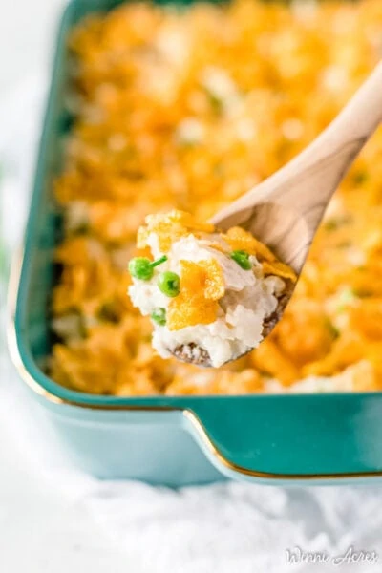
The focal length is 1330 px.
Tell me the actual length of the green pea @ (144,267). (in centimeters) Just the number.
1.4
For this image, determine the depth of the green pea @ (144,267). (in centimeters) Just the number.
47.9
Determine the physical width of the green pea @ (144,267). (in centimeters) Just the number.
0.9
